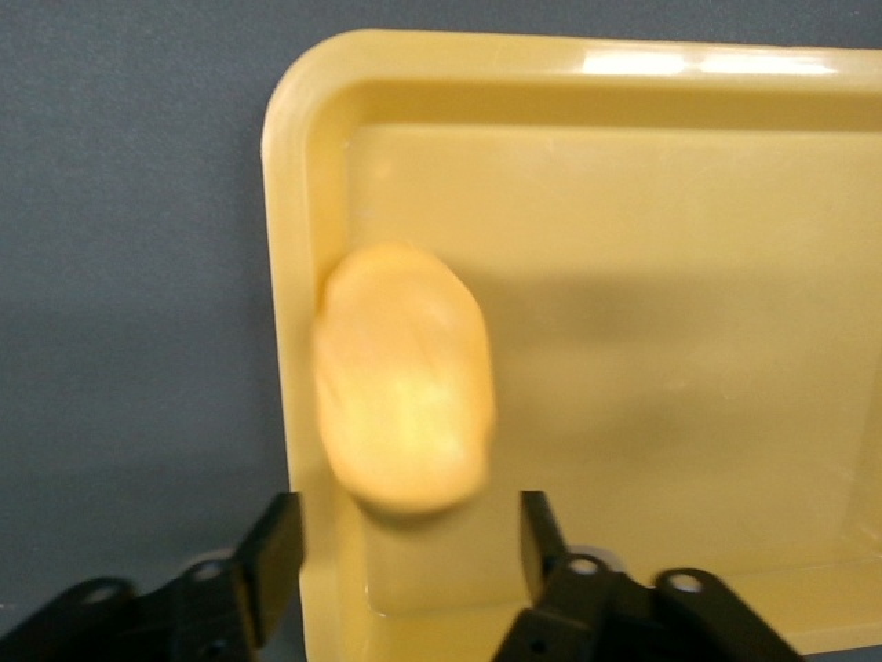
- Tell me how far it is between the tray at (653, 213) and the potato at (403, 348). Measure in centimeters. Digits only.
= 12.8
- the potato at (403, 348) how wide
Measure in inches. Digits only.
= 2.1
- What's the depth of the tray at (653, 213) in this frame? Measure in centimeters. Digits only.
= 21.9
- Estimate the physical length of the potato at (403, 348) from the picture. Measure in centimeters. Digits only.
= 9.0
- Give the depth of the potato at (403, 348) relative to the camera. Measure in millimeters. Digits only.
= 156
